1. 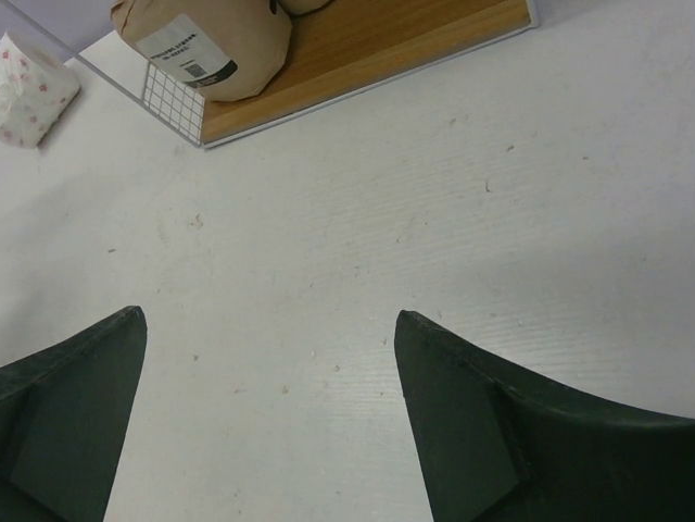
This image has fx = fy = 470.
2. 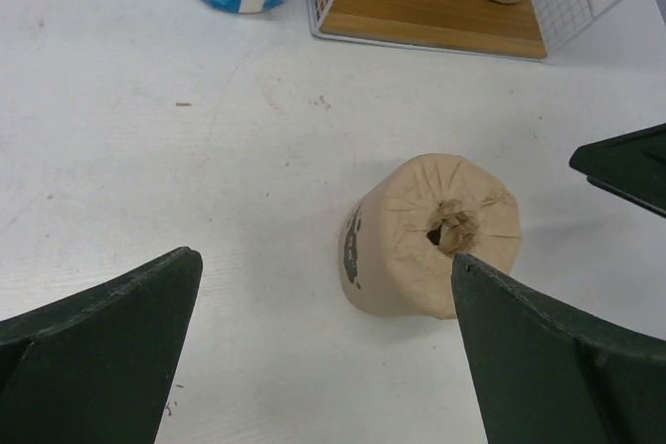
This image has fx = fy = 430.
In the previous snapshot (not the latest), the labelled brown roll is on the left.
